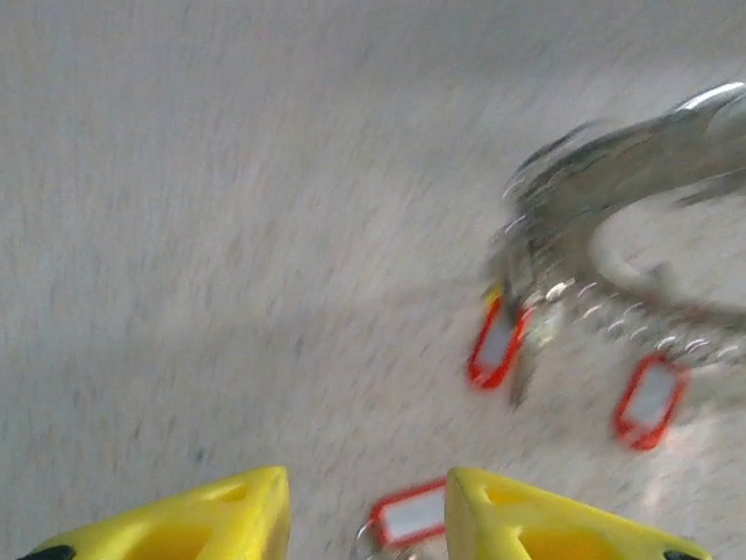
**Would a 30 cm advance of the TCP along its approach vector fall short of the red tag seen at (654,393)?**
nope

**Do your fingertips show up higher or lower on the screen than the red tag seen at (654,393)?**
lower

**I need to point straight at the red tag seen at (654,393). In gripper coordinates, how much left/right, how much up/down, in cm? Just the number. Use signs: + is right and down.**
[13.3, 7.6]

